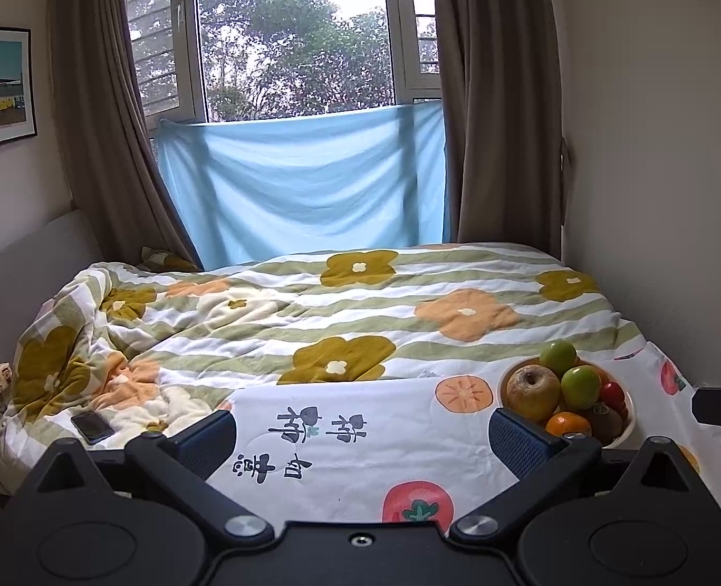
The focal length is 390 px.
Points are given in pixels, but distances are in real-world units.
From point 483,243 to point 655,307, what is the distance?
2.519 feet

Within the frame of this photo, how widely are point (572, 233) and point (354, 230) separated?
3.268ft

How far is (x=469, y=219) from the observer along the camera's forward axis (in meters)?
1.673

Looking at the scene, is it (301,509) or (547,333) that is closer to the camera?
(301,509)

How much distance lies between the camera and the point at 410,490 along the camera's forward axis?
402 mm

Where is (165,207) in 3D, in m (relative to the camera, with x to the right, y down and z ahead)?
(-0.904, -0.412, 1.651)

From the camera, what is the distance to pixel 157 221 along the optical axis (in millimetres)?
1677

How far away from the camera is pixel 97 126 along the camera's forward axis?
1.392m

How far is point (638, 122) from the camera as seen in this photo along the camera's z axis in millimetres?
958

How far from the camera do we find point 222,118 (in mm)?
1613

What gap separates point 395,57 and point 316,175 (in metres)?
0.662

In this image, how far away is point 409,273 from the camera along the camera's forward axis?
134.9cm

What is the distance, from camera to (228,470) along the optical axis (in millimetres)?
440

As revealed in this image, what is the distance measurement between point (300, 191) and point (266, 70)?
23.79 inches

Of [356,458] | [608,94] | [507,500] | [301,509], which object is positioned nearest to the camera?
[507,500]

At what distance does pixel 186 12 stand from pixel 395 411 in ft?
6.254

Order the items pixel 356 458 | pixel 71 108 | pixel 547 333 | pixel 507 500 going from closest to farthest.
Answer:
1. pixel 507 500
2. pixel 356 458
3. pixel 547 333
4. pixel 71 108

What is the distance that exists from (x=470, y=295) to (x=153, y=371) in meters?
0.970

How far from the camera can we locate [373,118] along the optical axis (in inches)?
64.52

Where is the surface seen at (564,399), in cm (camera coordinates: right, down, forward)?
(25.9, 13.1, 43.8)

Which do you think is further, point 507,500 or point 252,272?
point 252,272

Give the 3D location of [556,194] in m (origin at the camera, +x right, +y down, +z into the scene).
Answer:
(0.851, -0.441, 1.531)

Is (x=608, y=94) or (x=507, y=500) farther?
(x=608, y=94)
